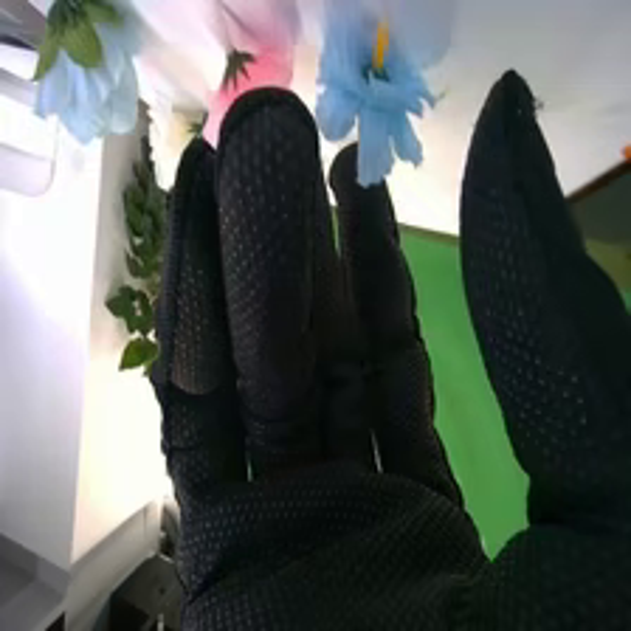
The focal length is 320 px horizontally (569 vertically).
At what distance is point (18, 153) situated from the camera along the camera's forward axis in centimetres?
221.4

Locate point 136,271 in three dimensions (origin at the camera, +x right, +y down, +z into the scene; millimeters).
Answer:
(-1643, -211, 2858)

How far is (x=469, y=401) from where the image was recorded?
1.171 metres

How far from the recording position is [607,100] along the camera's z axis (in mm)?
121

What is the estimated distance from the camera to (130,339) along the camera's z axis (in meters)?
2.937

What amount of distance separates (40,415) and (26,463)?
0.265 meters

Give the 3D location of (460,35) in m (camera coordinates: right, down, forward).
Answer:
(0.053, -0.059, 0.119)

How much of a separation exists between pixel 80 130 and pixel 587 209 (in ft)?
0.953

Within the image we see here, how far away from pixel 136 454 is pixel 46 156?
1.775 m

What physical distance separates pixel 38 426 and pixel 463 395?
3259 millimetres

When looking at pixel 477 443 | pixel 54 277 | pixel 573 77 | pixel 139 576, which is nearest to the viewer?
pixel 573 77

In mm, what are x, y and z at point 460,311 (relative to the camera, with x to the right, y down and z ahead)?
(523, -4, 1169)

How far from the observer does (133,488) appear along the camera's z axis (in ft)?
10.899

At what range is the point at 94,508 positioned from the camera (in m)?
2.854

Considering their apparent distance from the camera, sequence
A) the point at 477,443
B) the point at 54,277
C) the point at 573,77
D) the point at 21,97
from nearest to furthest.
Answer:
the point at 573,77
the point at 477,443
the point at 21,97
the point at 54,277

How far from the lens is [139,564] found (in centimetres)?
353.2

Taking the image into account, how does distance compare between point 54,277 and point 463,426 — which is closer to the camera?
point 463,426

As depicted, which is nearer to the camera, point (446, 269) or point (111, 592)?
point (446, 269)

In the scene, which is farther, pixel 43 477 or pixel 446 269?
pixel 43 477

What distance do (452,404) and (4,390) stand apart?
3.478 meters

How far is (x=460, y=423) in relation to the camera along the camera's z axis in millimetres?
1180

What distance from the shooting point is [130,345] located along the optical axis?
9.301 feet

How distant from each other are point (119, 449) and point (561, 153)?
3656 mm
